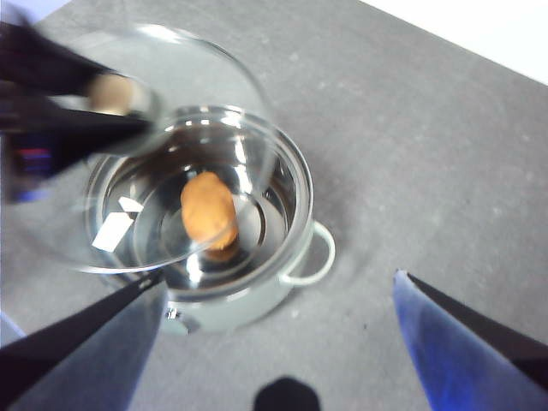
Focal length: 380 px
| the spot at (390, 326) rearward offset from the spot at (472, 342) | 38.4 centimeters |
| dist the spot at (151, 195) to the spot at (472, 342) | 43.7 centimeters |
| the spot at (226, 193) range from camera | 44.2 centimeters |
| the spot at (297, 60) camera range | 67.8 centimeters |
| camera depth of the spot at (30, 365) | 6.8 centimeters |
| distance from camera to the spot at (255, 129) | 43.9 centimeters |
